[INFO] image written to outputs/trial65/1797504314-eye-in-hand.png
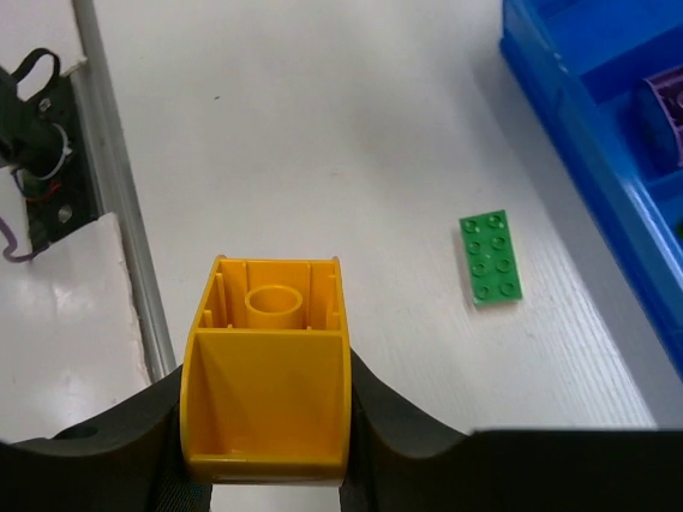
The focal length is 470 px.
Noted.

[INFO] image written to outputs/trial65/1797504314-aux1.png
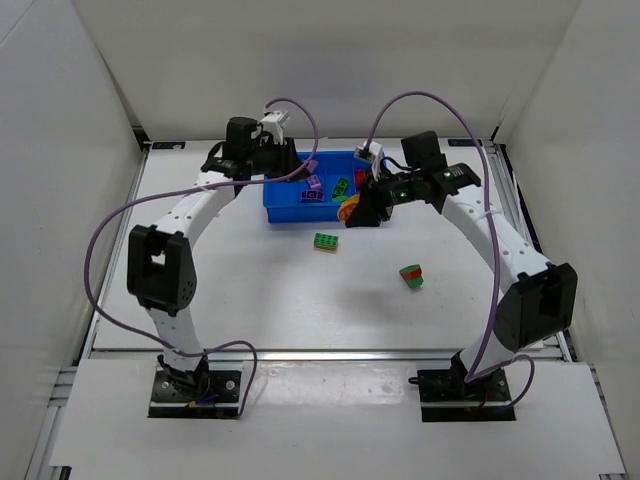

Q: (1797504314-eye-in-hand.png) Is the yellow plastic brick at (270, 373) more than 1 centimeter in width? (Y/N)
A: Y
